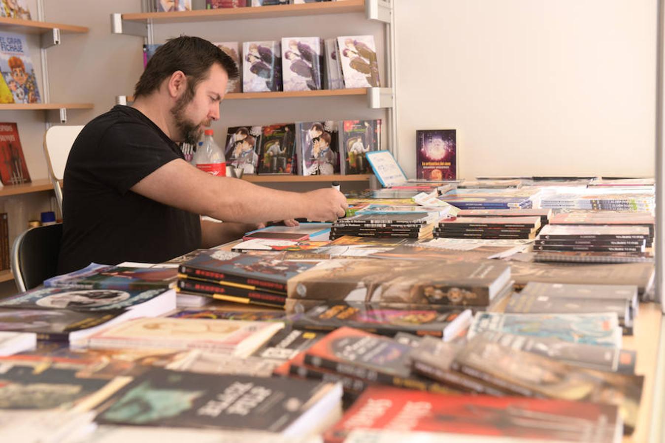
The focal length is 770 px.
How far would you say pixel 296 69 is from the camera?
3.34 meters

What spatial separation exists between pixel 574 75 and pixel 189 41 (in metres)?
1.57

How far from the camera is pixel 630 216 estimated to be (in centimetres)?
197

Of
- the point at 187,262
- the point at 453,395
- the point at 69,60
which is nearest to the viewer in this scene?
the point at 453,395

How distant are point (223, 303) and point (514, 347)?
622mm

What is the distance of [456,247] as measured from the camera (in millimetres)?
1788

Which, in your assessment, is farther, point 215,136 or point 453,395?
point 215,136

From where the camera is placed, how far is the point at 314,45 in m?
3.32

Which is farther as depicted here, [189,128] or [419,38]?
[419,38]

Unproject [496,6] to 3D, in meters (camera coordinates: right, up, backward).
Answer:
(0.67, 0.88, -3.16)

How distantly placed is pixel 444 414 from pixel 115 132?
5.28 ft

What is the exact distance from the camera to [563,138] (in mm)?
3152

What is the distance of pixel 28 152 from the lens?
12.6ft

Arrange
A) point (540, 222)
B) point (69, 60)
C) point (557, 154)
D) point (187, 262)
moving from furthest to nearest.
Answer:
1. point (69, 60)
2. point (557, 154)
3. point (540, 222)
4. point (187, 262)

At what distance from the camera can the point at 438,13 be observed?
3234mm

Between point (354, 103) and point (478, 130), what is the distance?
0.56 meters

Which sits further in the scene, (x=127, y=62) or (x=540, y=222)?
(x=127, y=62)

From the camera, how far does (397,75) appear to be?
10.9 ft

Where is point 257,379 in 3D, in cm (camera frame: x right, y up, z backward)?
(-9, -18, -89)

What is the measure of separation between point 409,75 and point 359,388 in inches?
102

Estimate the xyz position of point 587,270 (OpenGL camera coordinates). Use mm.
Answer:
(483, -93, -1459)

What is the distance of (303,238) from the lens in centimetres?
206

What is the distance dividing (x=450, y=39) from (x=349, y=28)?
45cm
